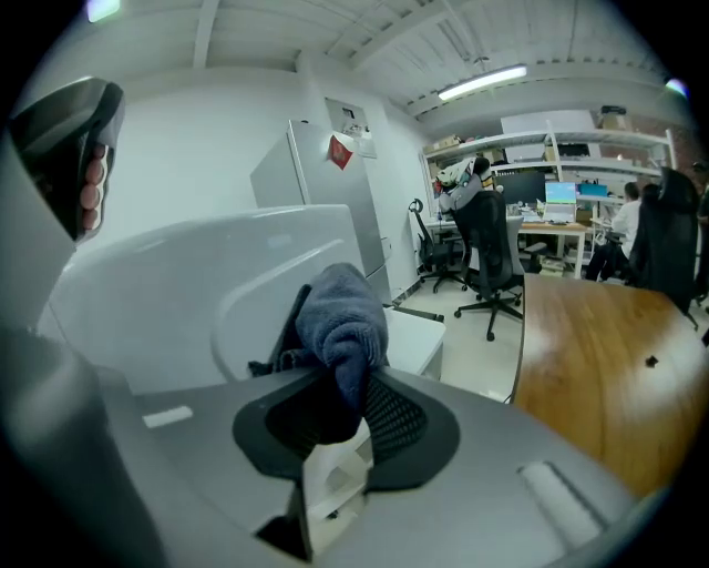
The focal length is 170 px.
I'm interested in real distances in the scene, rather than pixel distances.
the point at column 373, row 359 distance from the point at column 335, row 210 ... 18.9 centimetres
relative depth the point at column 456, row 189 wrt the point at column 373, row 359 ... 73.3 centimetres
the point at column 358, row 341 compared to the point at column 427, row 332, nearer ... the point at column 358, row 341
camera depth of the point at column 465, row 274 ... 117.1 centimetres
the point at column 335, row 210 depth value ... 21.1 centimetres
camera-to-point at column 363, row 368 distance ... 8.8 centimetres
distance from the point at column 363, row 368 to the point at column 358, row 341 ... 1.7 centimetres
